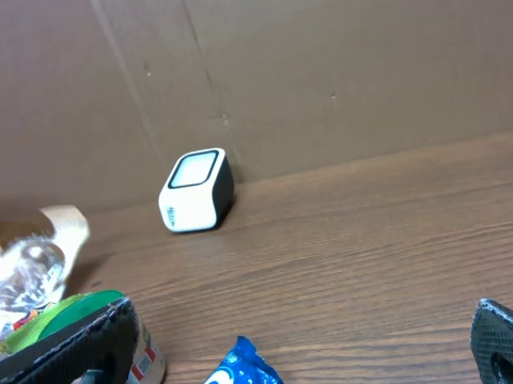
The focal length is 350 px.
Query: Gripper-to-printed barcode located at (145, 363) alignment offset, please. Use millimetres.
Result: Left: 130 mm; down: 177 mm
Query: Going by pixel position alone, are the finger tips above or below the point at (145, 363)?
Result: Above
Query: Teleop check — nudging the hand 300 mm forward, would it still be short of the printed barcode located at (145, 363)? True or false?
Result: False
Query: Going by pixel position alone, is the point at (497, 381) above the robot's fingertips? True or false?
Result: False
